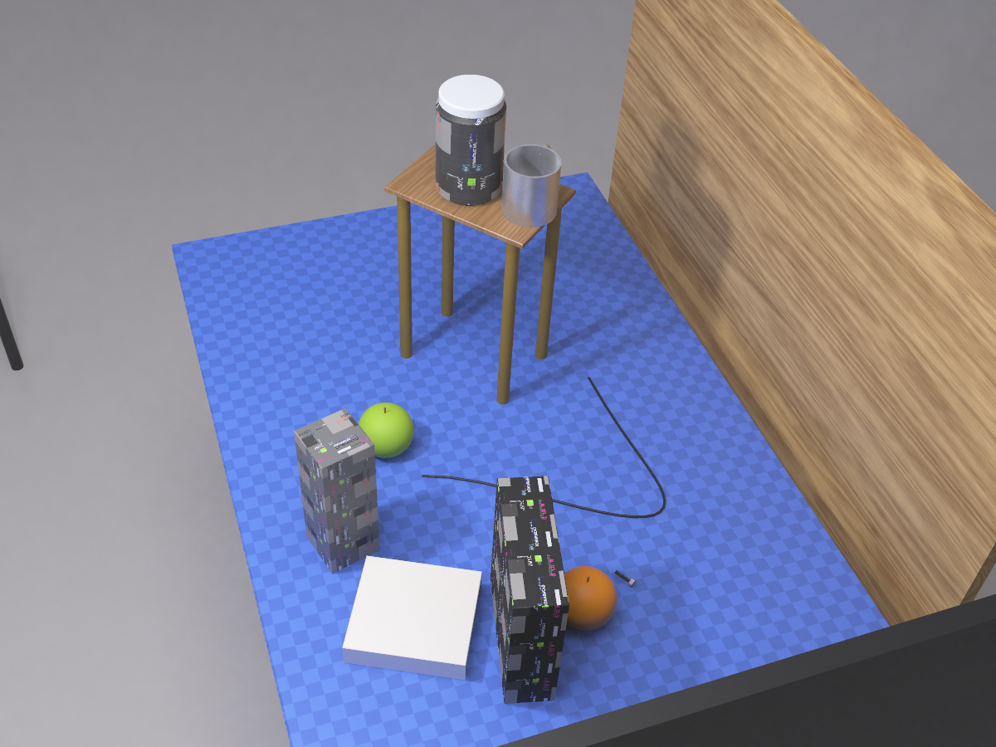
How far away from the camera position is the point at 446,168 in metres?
1.49

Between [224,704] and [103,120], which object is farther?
[103,120]

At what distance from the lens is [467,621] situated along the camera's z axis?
1.40 m

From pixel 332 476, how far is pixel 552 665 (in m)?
0.33

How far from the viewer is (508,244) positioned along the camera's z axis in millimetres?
1494

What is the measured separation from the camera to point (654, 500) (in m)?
1.59

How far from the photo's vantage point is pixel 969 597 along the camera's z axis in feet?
4.61

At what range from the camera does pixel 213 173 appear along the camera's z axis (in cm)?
335.1

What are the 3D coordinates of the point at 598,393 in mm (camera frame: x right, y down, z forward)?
(148, 30, 1723)

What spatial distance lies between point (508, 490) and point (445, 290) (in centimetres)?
53.7

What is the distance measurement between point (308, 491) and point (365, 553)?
0.13m

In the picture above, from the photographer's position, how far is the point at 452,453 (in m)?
1.63

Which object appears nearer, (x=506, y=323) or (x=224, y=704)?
(x=506, y=323)

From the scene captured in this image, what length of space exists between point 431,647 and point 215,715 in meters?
0.96

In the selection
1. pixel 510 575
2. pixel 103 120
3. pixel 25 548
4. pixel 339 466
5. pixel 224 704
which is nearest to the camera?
pixel 510 575

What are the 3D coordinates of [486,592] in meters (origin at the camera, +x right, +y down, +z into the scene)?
(-0.014, 0.276, 1.475)

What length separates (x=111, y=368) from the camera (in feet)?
9.15
